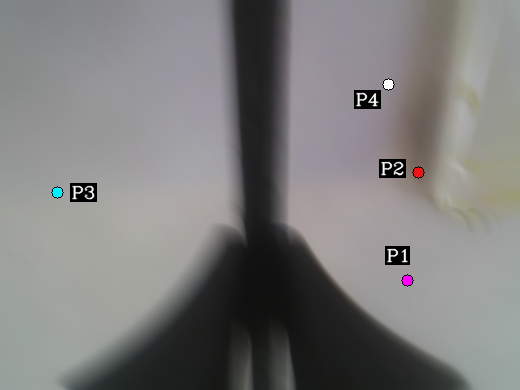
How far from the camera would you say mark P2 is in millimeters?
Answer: 167mm.
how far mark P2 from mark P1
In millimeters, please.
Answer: 70mm.
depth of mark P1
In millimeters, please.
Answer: 211mm.
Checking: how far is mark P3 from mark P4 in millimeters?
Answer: 129mm.
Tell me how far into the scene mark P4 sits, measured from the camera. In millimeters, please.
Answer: 141mm.
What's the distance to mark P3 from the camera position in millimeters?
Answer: 155mm.
